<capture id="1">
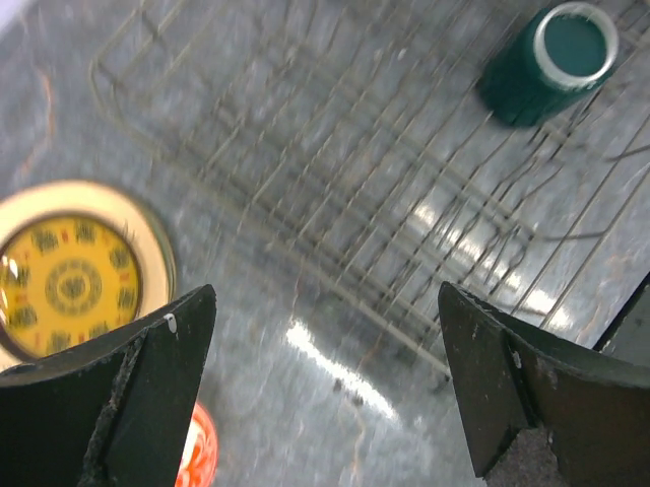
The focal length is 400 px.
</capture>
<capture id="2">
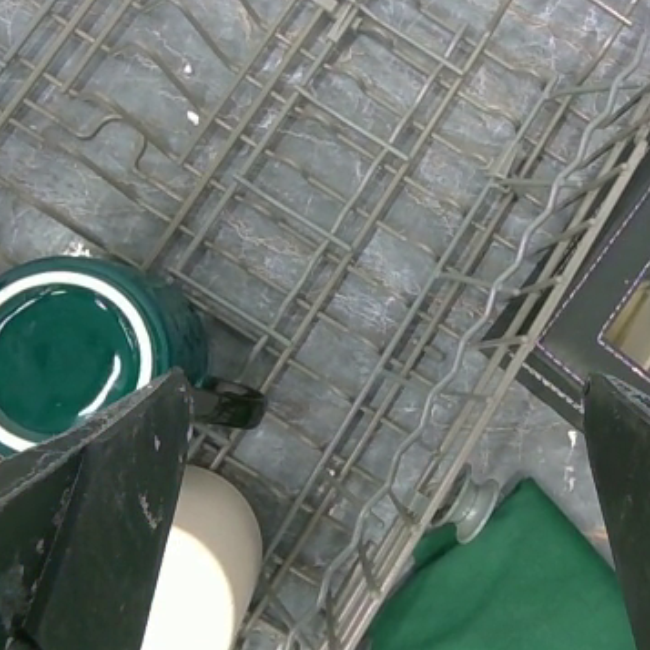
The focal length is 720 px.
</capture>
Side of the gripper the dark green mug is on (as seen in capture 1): right
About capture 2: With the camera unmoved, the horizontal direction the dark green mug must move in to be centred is right.
